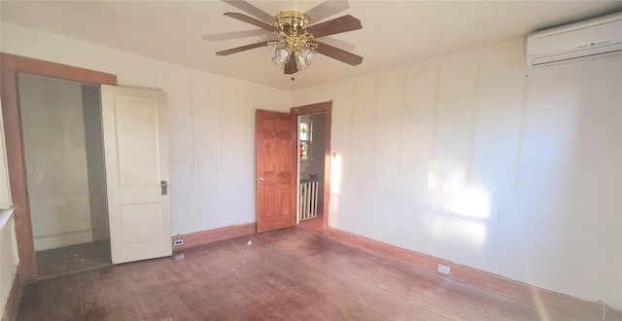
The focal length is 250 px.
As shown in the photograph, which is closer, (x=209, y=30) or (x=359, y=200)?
(x=209, y=30)

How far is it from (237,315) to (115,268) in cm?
184

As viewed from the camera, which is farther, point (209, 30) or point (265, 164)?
point (265, 164)

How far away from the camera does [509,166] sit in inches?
98.9

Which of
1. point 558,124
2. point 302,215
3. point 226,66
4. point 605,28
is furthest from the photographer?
point 302,215

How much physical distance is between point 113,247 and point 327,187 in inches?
117

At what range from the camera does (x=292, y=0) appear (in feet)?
5.98

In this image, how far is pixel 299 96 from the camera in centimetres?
466

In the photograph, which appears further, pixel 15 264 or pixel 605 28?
pixel 15 264

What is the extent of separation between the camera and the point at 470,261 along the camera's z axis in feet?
9.10

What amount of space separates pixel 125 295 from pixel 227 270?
98 centimetres

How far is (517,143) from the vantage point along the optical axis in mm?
2465

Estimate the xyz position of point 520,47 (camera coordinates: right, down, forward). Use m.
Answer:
(2.03, -1.09, 2.40)

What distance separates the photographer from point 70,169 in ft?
12.0

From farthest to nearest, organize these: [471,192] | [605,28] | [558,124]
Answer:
[471,192] → [558,124] → [605,28]

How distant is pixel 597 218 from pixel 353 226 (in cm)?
256

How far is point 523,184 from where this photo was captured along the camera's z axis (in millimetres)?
2445

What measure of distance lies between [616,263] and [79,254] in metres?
5.79

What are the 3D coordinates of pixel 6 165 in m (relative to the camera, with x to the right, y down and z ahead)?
(-2.81, 0.05, 2.29)

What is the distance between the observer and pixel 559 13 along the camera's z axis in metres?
1.96

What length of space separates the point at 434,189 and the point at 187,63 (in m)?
3.62

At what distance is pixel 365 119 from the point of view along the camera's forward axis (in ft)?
12.0

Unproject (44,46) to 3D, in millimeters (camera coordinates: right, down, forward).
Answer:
(-2752, -1178, 2564)
